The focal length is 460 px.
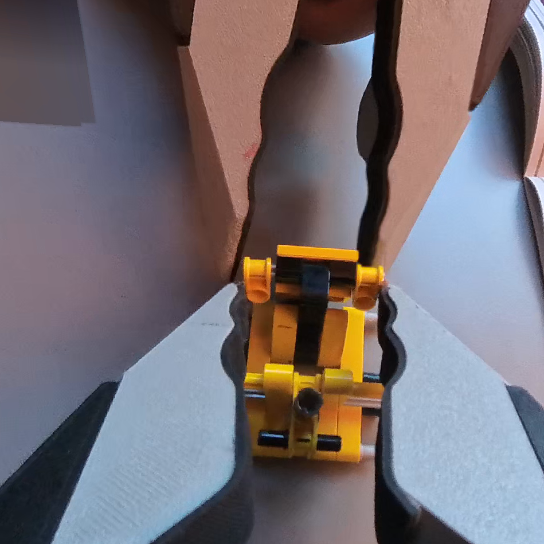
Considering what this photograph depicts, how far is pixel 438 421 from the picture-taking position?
79 mm

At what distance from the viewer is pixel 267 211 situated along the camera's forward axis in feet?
0.63

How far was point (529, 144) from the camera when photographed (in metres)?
0.20

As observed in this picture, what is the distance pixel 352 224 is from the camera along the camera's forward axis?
191 mm

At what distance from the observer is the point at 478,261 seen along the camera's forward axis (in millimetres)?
184

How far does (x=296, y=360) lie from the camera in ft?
0.48

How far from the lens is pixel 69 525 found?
0.213ft

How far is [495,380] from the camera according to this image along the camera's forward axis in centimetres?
8.9

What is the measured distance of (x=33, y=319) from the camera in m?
0.17
